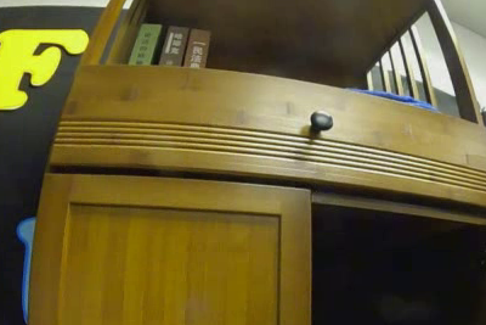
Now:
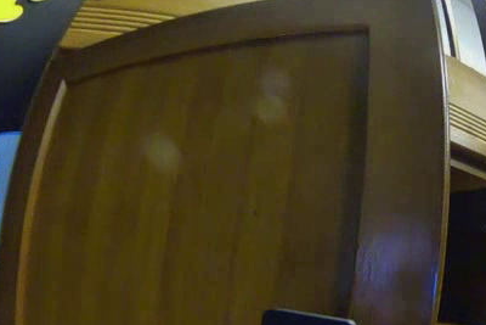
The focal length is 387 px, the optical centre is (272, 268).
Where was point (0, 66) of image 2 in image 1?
[15, 153]
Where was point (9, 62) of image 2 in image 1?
[21, 150]
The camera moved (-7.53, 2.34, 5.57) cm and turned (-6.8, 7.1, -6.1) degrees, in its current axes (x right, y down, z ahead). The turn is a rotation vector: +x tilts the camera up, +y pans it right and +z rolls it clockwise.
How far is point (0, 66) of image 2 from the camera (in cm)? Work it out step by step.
In image 1: (15, 153)
Lens distortion: too large to triangulate
Depth by eye ~ 51.5 cm
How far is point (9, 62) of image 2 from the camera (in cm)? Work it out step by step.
In image 1: (21, 150)
Lens distortion: too large to triangulate
Depth by eye ~ 52.3 cm
